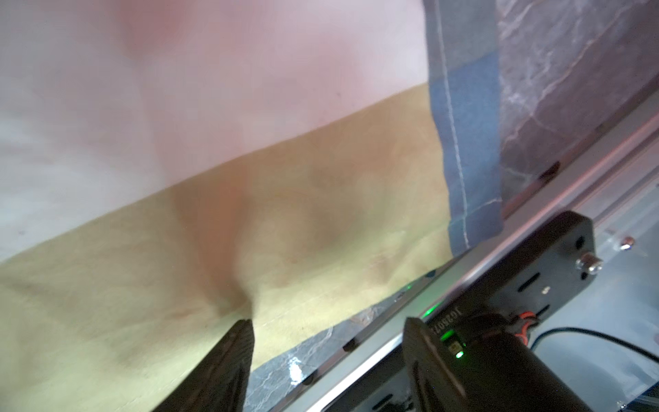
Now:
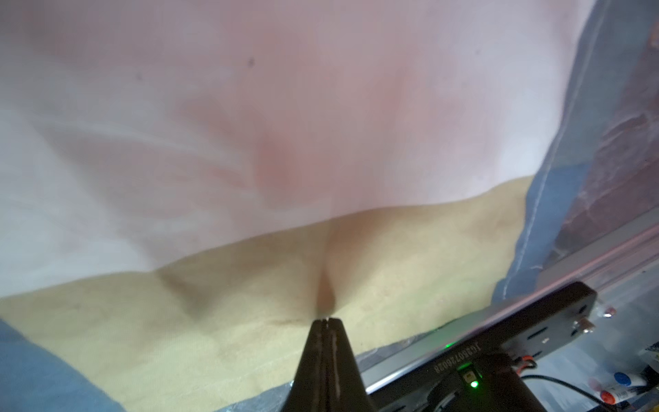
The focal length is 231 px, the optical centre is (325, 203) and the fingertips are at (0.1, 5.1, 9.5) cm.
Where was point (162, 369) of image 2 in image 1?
[63, 385]
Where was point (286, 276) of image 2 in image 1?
[161, 258]
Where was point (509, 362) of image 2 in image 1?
[500, 323]
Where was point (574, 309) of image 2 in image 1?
[569, 245]
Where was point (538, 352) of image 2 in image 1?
[545, 307]
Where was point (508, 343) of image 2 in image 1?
[494, 299]
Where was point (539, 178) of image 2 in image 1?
[437, 86]
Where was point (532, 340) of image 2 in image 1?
[526, 291]
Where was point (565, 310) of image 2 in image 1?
[554, 247]
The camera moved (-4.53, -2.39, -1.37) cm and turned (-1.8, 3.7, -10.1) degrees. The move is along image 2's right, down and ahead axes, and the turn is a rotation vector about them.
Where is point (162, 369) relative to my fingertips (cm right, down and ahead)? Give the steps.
Same point in image 1: (63, 385)
Lens distortion: small
Without the rotation = (63, 385) rotated by (1.8, -3.7, 10.1) degrees = (3, 336)
Parallax in x = 3 − 162 = -159 px
Pixels from centre = 3 − 325 = -322 px
Depth = (focal length × move right − pixels from centre × move ahead) ÷ parallax = (231 × (-4.53) − (-322) × (-1.37)) ÷ (-159) = (-1046.43 − 441.14) ÷ (-159) = -1487.57 ÷ (-159) = 9.4 cm
Right of the camera ≈ -6.6 cm
Down from the camera ≈ 6.3 cm
From the fingertips = (right, down, depth) − fingertips = (-6.6, 6.3, 9.4) − (0.1, 5.1, 9.5) = (-6.7, 1.2, -0.1) cm
Would closing now pinch that exact spot? no
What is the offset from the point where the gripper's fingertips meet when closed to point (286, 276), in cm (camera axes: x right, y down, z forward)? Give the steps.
Same point in image 1: (161, 258)
Lens distortion: small
Without the rotation = (161, 258) rotated by (1.8, -3.7, 10.1) degrees = (131, 221)
Parallax in x = 131 − 286 = -155 px
Pixels from centre = 131 − 325 = -194 px
Depth = (focal length × move right − pixels from centre × move ahead) ÷ parallax = (231 × (-4.53) − (-194) × (-1.37)) ÷ (-155) = (-1046.43 − 265.78) ÷ (-155) = -1312.21 ÷ (-155) = 8.5 cm
Right of the camera ≈ -1.4 cm
Down from the camera ≈ 2.5 cm
From the fingertips = (right, down, depth) − fingertips = (-1.4, 2.5, 8.5) − (0.1, 5.1, 9.5) = (-1.5, -2.6, -1.0) cm
Would closing now pinch that exact spot? no
